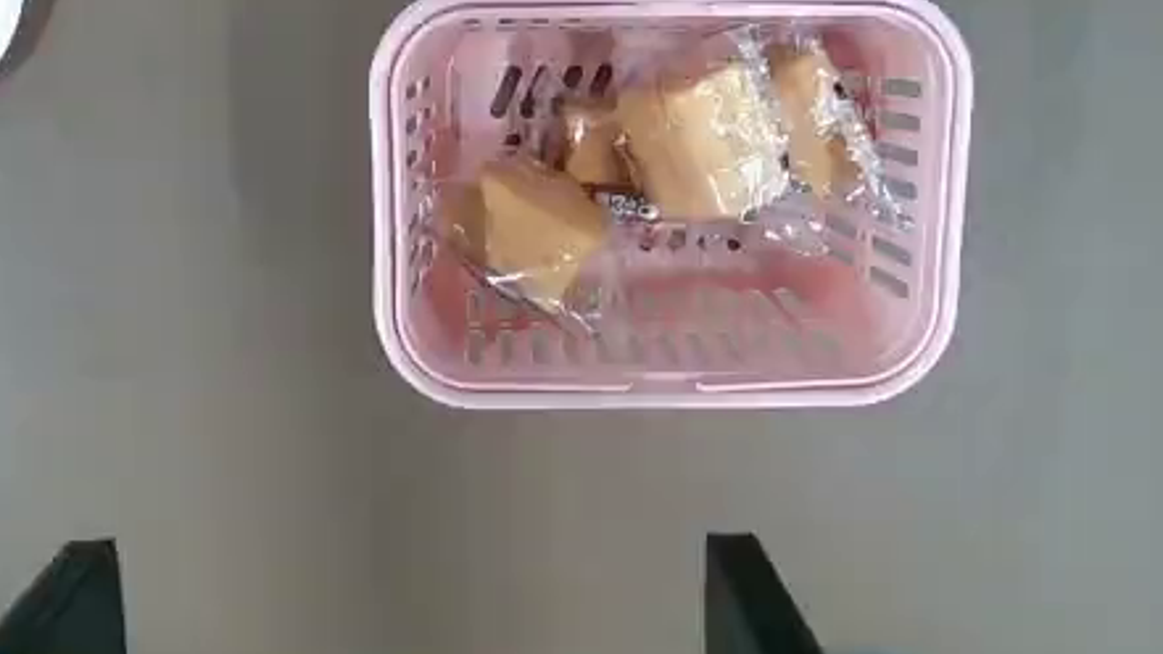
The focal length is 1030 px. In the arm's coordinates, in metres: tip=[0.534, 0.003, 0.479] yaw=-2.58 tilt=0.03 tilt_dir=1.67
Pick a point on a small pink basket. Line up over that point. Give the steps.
Small pink basket: at (668, 199)
Where the gripper would land: (474, 186)
Offset right in the picture ≈ 0.104 m
Offset up in the picture ≈ -0.010 m
Picture right, in the arm's axes = (cos(yaw), sin(yaw)) = (cos(-2.58), sin(-2.58)) = (-0.846, -0.533)
Picture up, in the arm's axes = (-sin(yaw), cos(yaw)) = (0.533, -0.846)
Move = offset right × picture right + offset up × picture up = 0.104 × (-0.846, -0.533) + (-0.010) × (0.533, -0.846) = (-0.093, -0.047) m
Goal = tip + move = (0.534, 0.003) + (-0.093, -0.047) = (0.441, -0.044) m
Distance to move = √((-0.093)² + (-0.047)²) = 0.104 m
Lined up before moving (within 0.02 m)? 0.104 ≥ 0.02, so no
